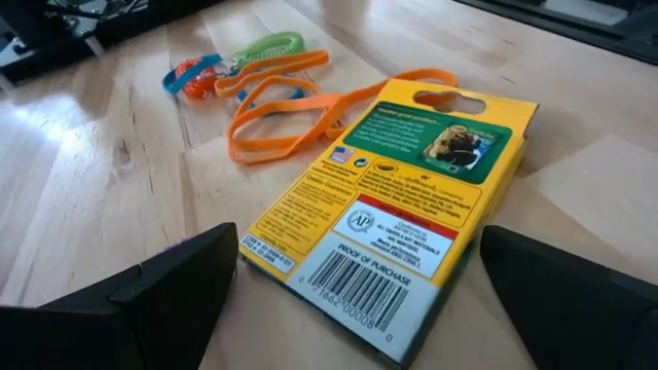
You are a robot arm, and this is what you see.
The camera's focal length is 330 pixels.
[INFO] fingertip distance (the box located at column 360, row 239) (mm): 8
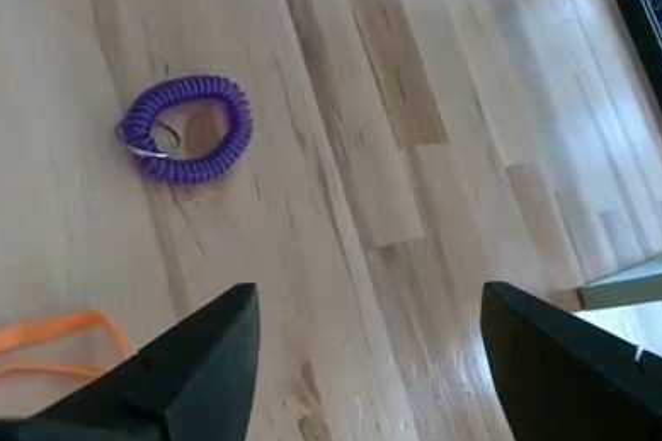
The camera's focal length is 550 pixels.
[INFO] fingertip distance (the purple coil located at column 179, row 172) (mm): 125
